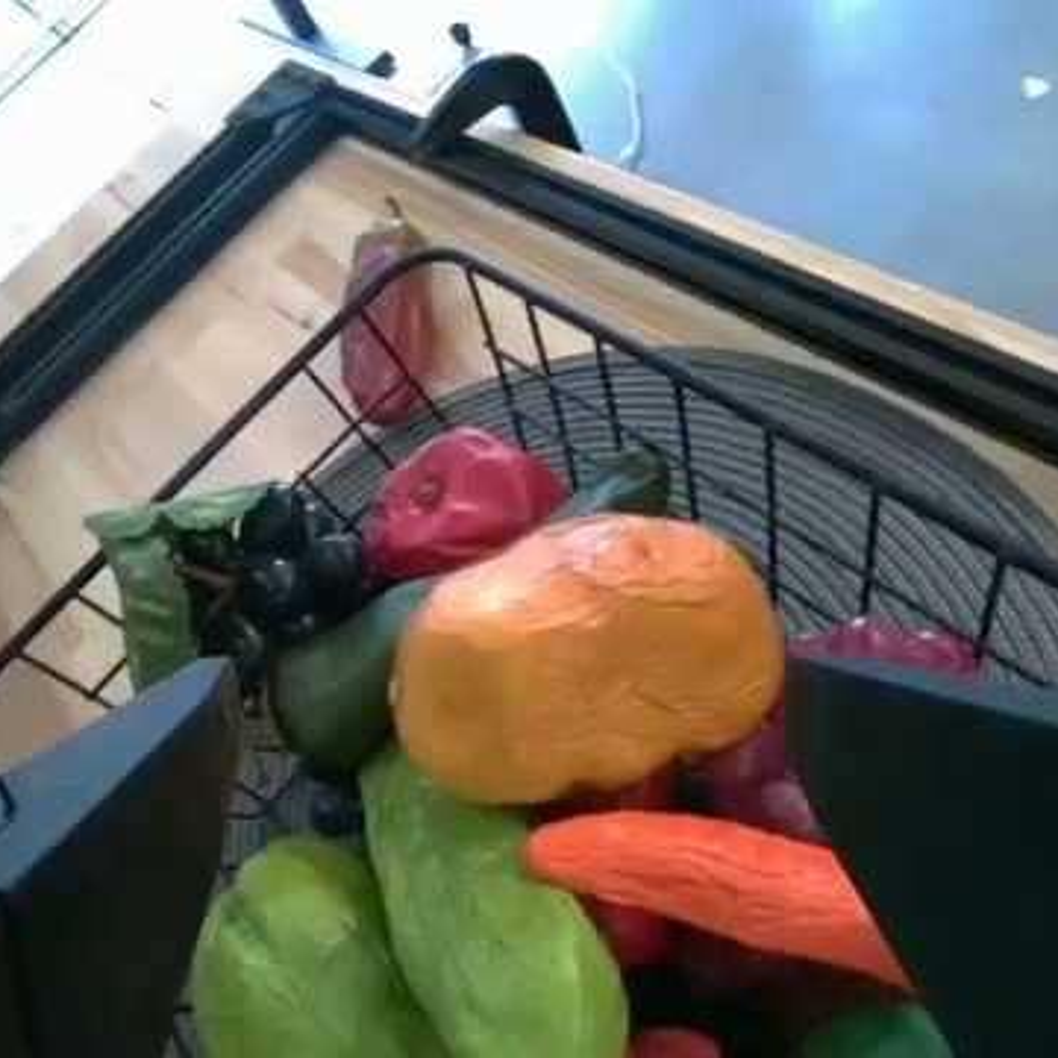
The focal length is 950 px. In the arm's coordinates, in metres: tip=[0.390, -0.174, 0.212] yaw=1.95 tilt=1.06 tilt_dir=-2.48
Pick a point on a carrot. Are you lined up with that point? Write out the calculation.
Carrot: at (756, 886)
Going straight down, the gripper lands at: (723, 922)
Offset right in the picture ≈ 0.008 m
Offset up in the picture ≈ 0.007 m
Picture right, in the arm's axes = (cos(yaw), sin(yaw)) = (cos(1.95), sin(1.95)) = (-0.370, 0.929)
Picture up, in the arm's axes = (-sin(yaw), cos(yaw)) = (-0.929, -0.370)
Move = offset right × picture right + offset up × picture up = 0.008 × (-0.370, 0.929) + 0.007 × (-0.929, -0.370) = (-0.009, 0.005) m
New position = tip + move = (0.390, -0.174) + (-0.009, 0.005) = (0.381, -0.169) m
Distance to move = √((-0.009)² + 0.005²) = 0.010 m
Lined up (within 0.02 m)? 0.010 < 0.02, so yes
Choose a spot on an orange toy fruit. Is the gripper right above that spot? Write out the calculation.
Orange toy fruit: at (589, 650)
Going straight down, the gripper lands at: (723, 922)
Offset right in the picture ≈ -0.013 m
Offset up in the picture ≈ 0.049 m
Picture right, in the arm's axes = (cos(yaw), sin(yaw)) = (cos(1.95), sin(1.95)) = (-0.370, 0.929)
Picture up, in the arm's axes = (-sin(yaw), cos(yaw)) = (-0.929, -0.370)
Move = offset right × picture right + offset up × picture up = -0.013 × (-0.370, 0.929) + 0.049 × (-0.929, -0.370) = (-0.041, -0.030) m
New position = tip + move = (0.390, -0.174) + (-0.041, -0.030) = (0.349, -0.204) m
Distance to move = √((-0.041)² + (-0.030)²) = 0.051 m
Lined up (within 0.02 m)? 0.051 ≥ 0.02, so no
